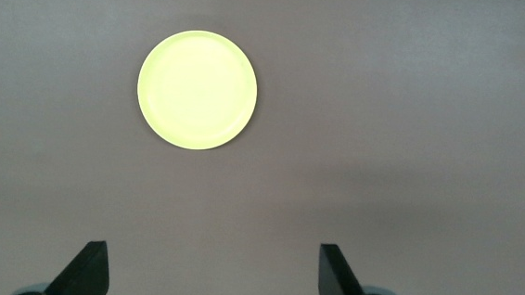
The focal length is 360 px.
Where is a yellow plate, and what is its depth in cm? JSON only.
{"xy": [197, 78], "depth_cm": 57.0}
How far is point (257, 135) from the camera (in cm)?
59.0
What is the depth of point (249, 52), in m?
0.573
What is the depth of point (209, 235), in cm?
60.7
